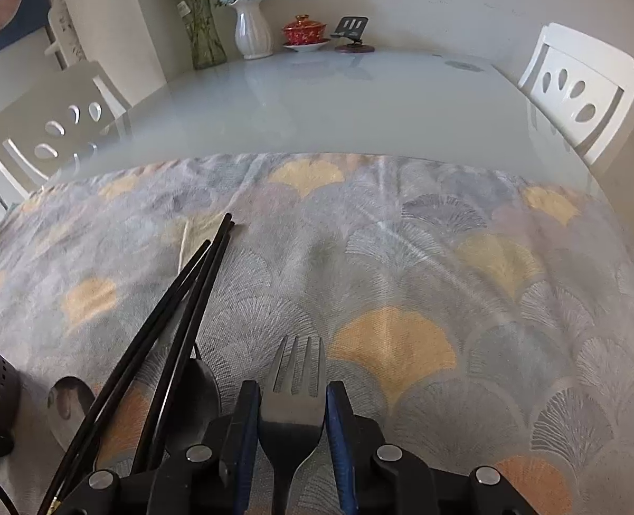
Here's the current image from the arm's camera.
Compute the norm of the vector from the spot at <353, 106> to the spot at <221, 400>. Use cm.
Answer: 35.8 cm
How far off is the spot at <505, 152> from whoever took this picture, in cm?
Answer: 28.0 cm
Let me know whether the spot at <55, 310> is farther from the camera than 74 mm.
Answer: yes
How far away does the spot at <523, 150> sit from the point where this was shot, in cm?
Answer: 28.8 cm
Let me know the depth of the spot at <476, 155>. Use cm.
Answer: 27.3 cm
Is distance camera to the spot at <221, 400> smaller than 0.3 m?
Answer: yes
